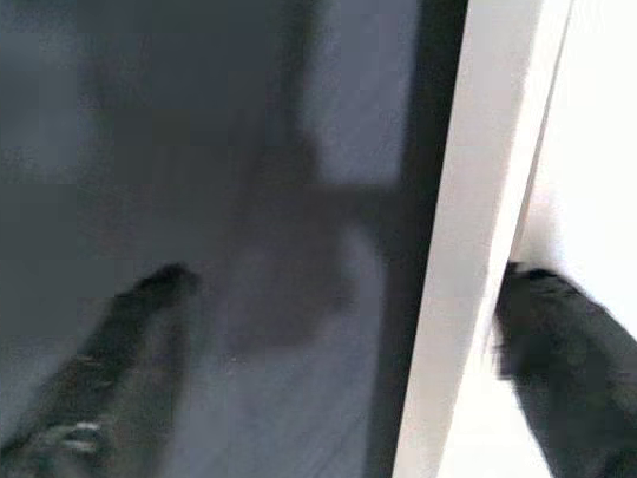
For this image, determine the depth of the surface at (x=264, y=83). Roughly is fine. About 116 mm.
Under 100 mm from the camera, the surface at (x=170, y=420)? Yes.
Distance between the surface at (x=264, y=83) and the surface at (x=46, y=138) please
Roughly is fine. About 56 mm.
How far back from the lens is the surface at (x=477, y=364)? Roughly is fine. About 96 mm.
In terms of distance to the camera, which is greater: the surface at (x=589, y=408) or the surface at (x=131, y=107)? The surface at (x=131, y=107).
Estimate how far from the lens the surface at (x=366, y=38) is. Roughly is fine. About 114 mm.
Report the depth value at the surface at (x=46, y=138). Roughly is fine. About 116 mm.
